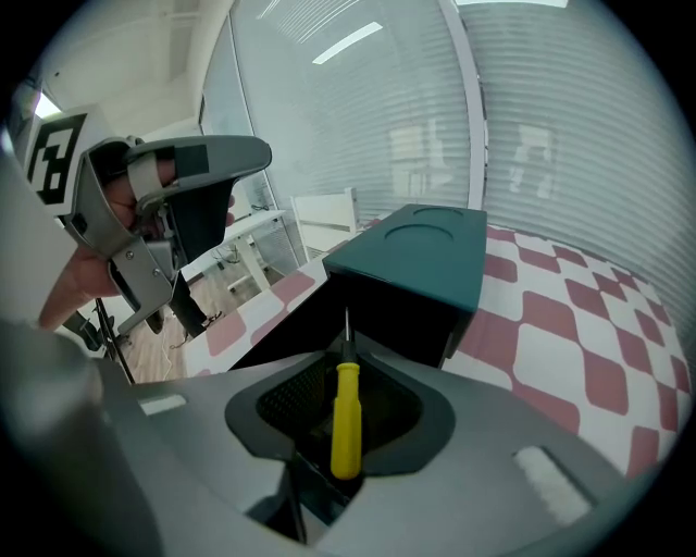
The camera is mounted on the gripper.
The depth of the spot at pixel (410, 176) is 16 inches.
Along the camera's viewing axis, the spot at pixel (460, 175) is 12 inches out.
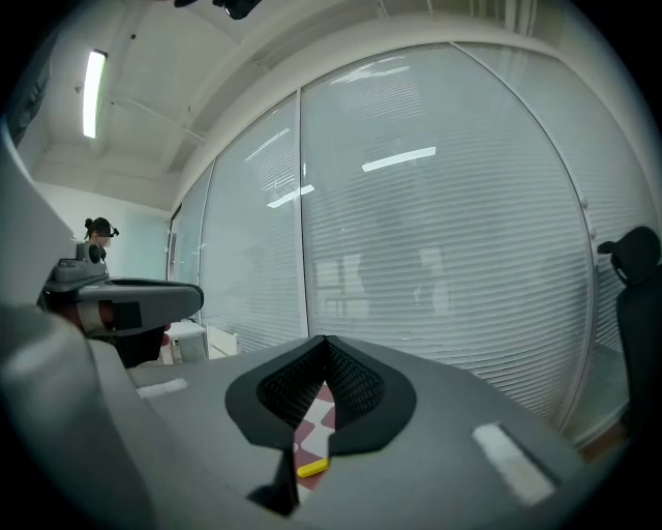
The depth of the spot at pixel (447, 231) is 14 inches.
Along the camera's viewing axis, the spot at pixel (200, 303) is 4 inches out.
